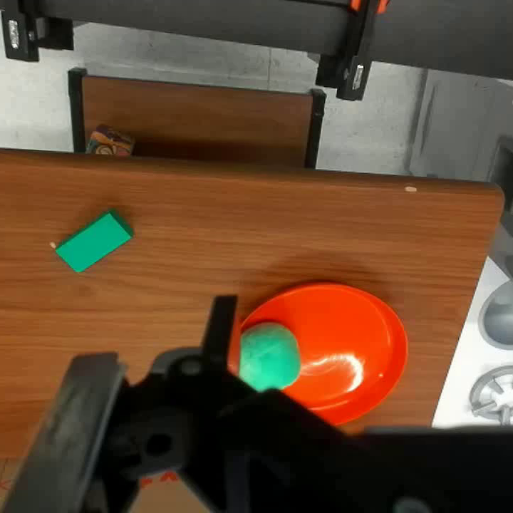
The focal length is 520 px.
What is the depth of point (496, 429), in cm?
10.0
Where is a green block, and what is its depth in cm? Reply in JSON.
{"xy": [94, 241], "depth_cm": 44.1}
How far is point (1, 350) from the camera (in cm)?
50.4
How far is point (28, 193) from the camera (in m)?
0.43
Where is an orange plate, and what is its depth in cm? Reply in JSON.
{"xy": [372, 335], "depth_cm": 53.3}
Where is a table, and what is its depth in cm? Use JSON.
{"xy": [219, 228], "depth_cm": 46.4}
